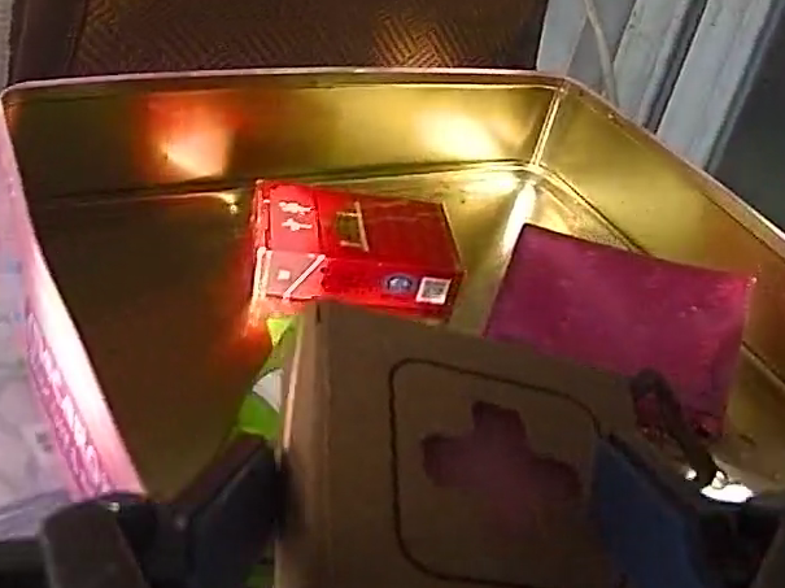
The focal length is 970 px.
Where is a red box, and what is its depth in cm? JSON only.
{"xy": [325, 244], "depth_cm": 40.3}
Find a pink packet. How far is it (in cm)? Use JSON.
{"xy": [613, 309], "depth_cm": 36.8}
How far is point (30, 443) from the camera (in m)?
0.296
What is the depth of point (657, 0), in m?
0.644
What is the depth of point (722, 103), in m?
0.597
